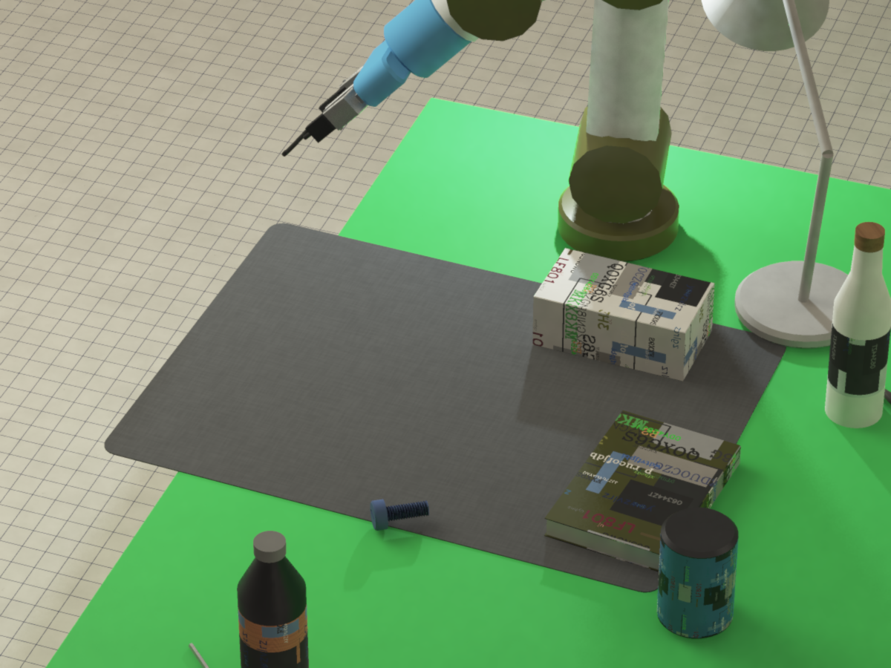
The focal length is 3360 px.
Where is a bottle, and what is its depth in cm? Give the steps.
Position in the image: (272, 608)
Endpoints: (238, 601), (306, 598)
Size in pixels = √((306 - 238)² + (601 - 598)²) = 68 px
Real size ≈ 6.3 cm
Distance from the camera = focal length × real size / size in pixels = 3360 × 6.3 / 68 = 311.3 cm
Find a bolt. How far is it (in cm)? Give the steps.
Position in the image: (395, 512)
Endpoints: (370, 516), (428, 507)
Size in pixels = √((428 - 370)² + (516 - 507)²) = 59 px
Real size ≈ 6.0 cm
Distance from the camera = focal length × real size / size in pixels = 3360 × 6.0 / 59 = 341.7 cm
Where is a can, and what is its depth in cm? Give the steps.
Position in the image: (697, 572)
Endpoints: (692, 637), (701, 508)
Size in pixels = √((701 - 692)² + (637 - 508)²) = 129 px
Real size ≈ 12.6 cm
Distance from the camera = focal length × real size / size in pixels = 3360 × 12.6 / 129 = 328.2 cm
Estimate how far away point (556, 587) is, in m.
3.30
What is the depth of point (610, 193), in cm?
368.8
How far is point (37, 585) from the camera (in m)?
4.24
